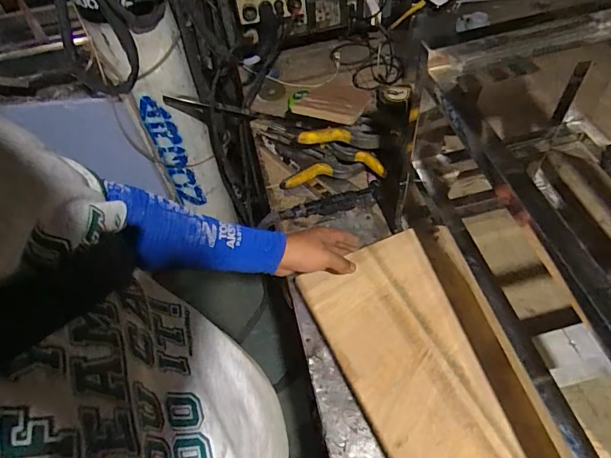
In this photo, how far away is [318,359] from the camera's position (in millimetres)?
706

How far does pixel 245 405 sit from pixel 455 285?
0.43 m

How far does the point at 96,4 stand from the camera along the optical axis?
34.87 inches

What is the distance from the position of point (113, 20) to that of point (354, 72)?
1.873 feet

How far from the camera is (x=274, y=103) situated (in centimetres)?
104.3

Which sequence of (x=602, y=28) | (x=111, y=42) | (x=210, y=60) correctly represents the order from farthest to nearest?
(x=210, y=60), (x=111, y=42), (x=602, y=28)

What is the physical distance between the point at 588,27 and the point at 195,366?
0.63 metres

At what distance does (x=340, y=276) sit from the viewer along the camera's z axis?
704 millimetres

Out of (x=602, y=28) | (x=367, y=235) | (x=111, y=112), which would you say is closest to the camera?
(x=602, y=28)

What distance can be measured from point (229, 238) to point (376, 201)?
0.41 meters

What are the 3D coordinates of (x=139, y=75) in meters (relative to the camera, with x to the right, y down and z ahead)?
(-0.397, -0.367, 1.031)

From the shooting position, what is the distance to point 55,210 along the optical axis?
0.25m

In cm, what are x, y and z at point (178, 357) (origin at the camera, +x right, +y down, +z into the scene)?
(-9.6, 9.7, 32.5)

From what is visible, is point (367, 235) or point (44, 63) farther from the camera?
point (44, 63)

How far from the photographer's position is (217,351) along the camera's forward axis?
0.37 meters

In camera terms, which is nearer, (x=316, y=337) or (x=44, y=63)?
(x=316, y=337)

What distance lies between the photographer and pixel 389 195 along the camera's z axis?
0.87 meters

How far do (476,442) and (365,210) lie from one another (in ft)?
1.48

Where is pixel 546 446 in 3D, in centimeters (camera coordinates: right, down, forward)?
(30.7, 27.7, 55.1)

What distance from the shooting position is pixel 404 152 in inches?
36.79

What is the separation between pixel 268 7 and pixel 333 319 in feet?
2.14

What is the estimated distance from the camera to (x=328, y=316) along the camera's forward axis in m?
0.66

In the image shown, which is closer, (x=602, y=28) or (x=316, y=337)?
(x=602, y=28)
